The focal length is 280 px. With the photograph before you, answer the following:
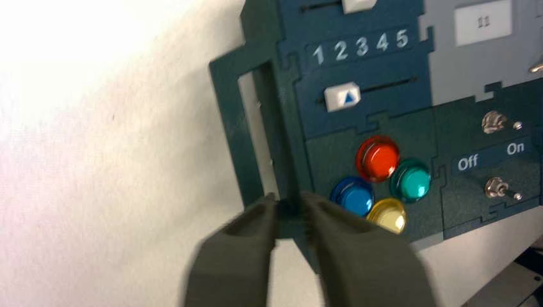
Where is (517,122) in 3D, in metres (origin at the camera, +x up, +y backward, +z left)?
(0.025, -0.216, -0.195)

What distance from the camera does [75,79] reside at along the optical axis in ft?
0.72

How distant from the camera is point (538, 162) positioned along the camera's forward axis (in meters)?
0.23

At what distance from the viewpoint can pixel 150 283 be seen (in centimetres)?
26.3

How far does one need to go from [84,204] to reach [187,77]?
0.463ft

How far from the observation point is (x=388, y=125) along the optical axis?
192mm

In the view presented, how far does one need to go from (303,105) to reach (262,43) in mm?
45

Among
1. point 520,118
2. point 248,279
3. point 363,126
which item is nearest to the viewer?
point 248,279

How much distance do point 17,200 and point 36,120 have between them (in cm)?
6.9

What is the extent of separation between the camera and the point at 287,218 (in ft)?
0.62

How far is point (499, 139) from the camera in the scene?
21.5cm

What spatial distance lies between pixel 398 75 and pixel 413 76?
12mm

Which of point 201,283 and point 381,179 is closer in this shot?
point 201,283

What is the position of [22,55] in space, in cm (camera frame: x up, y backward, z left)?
(7.5, -20.9, 18.8)

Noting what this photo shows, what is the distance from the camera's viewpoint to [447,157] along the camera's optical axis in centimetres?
20.8

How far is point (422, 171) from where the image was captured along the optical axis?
0.637 ft

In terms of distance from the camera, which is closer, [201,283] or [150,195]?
[201,283]

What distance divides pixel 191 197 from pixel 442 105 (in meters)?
0.22

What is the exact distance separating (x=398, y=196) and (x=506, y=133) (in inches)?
4.14

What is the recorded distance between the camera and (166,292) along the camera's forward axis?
26.9 centimetres

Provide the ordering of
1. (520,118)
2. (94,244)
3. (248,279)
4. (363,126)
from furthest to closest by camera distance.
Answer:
1. (94,244)
2. (520,118)
3. (363,126)
4. (248,279)

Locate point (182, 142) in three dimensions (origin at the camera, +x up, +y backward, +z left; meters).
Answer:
(0.011, -0.247, 0.078)

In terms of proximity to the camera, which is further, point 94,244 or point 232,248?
point 94,244
